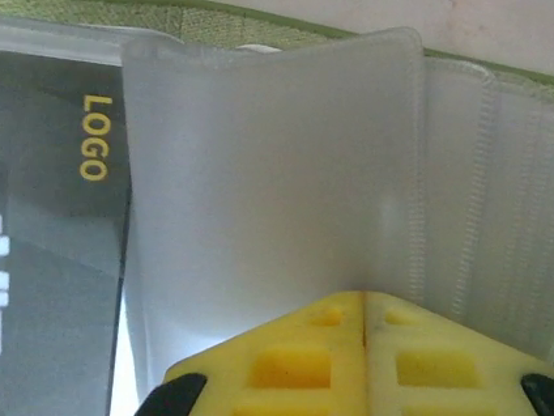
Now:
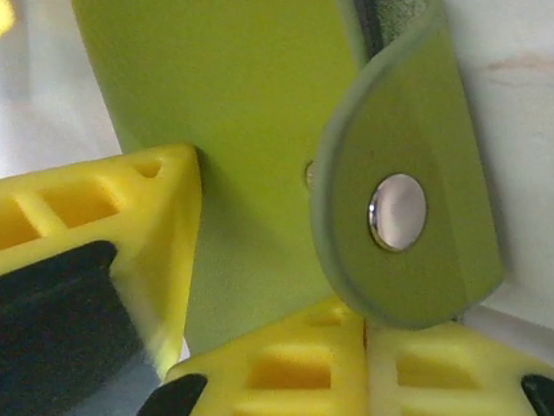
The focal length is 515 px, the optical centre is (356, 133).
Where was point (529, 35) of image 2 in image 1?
out of view
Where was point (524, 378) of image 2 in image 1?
on the gripper
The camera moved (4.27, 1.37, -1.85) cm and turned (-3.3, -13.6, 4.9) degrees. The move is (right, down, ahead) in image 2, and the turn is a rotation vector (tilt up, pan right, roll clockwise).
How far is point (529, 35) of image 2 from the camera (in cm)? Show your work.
In image 1: out of view, so can't triangulate
Estimated depth ≈ 7.6 cm
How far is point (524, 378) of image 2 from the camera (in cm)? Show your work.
In image 1: it moves with the camera, so can't triangulate
Estimated depth ≈ 6.3 cm
